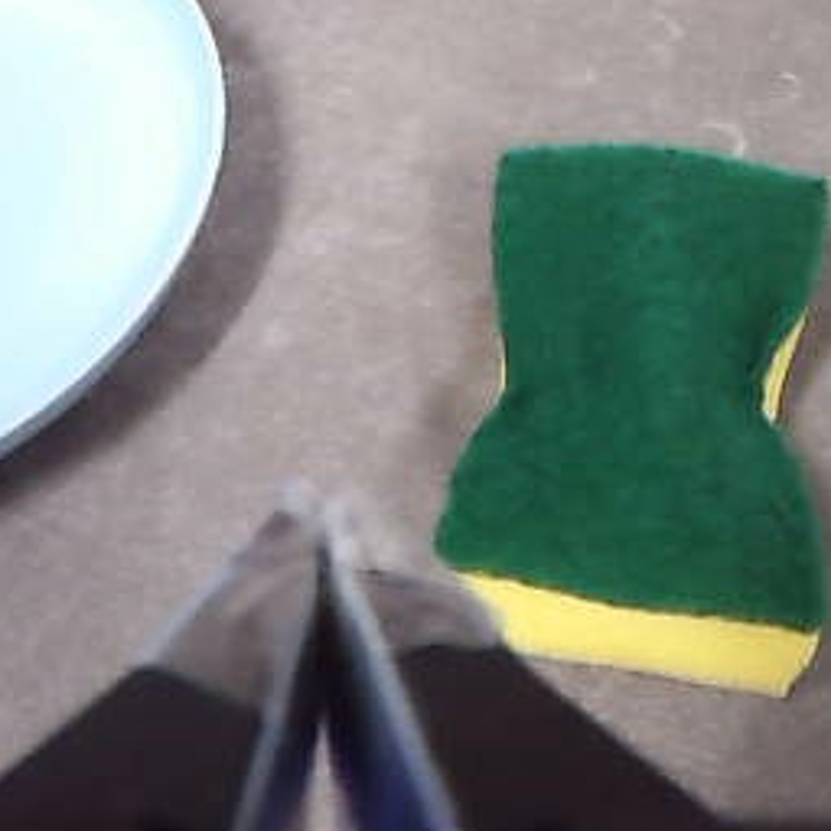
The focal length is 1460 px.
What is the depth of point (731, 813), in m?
0.26
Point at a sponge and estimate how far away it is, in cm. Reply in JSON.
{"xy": [630, 513], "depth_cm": 26.0}
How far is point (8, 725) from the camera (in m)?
0.28
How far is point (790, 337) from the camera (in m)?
0.29
